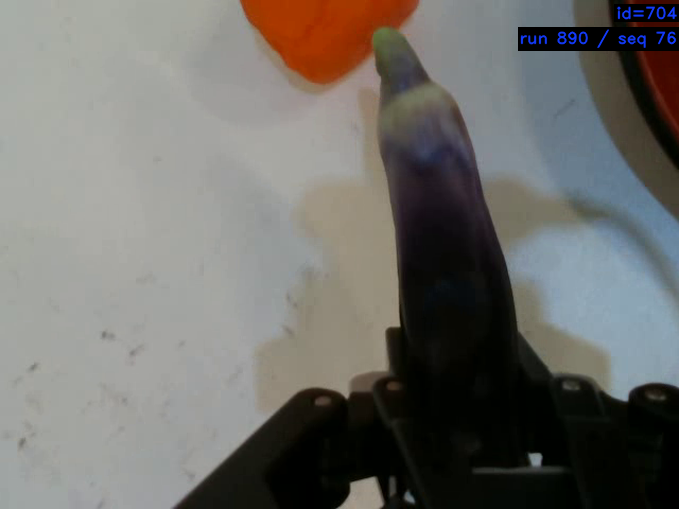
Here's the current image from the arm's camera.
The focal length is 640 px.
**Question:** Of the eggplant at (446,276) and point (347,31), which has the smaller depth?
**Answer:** the eggplant at (446,276)

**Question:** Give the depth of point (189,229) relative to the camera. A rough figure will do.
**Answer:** 12 inches

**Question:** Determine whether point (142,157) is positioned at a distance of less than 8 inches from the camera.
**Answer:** no

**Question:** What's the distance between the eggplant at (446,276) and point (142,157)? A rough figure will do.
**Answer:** 8 inches

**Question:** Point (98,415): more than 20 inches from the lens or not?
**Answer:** no

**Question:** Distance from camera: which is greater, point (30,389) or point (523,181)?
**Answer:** point (30,389)

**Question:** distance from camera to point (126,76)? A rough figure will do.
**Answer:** 12 inches

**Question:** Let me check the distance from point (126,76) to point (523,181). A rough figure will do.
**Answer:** 7 inches

